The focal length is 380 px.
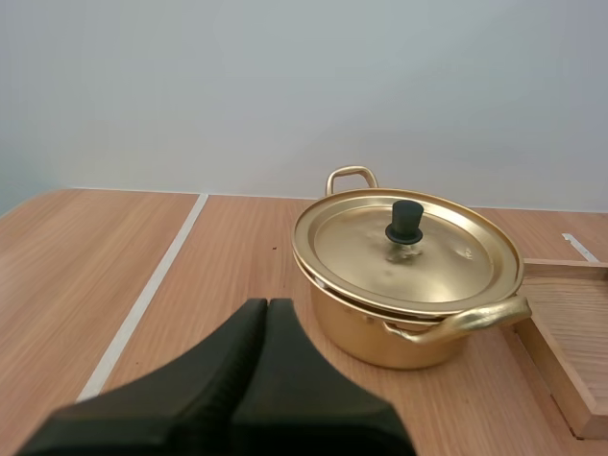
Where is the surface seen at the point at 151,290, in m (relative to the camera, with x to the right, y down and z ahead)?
(-0.138, 0.056, 0.339)

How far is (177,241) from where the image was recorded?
0.406 metres

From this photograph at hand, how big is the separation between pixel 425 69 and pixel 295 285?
10.77 inches

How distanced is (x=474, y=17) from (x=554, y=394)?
0.353 meters

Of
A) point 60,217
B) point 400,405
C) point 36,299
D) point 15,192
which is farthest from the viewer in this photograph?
point 15,192

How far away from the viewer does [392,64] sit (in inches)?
15.91

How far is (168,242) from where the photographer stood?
0.404 metres

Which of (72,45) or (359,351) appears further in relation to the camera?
(72,45)

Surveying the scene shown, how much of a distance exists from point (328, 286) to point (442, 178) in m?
0.302

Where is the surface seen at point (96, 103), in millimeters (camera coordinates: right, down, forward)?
(-246, -148, 442)

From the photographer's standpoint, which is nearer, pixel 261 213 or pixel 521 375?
pixel 521 375

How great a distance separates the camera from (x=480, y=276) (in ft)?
0.827

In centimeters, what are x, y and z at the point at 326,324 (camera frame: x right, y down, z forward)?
(1.7, 7.3, 28.0)

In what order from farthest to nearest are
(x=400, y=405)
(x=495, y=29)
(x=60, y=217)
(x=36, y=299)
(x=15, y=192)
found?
(x=15, y=192), (x=60, y=217), (x=495, y=29), (x=36, y=299), (x=400, y=405)

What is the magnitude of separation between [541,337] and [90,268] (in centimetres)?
39.4

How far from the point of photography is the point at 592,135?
434mm

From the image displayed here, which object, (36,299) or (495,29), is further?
(495,29)

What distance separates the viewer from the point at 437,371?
10.66 inches

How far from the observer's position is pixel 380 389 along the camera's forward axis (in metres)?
0.257

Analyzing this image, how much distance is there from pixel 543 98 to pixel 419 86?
5.61 inches

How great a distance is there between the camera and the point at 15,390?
0.250m

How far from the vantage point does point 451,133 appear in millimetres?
442

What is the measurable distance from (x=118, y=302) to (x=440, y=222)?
11.12 inches
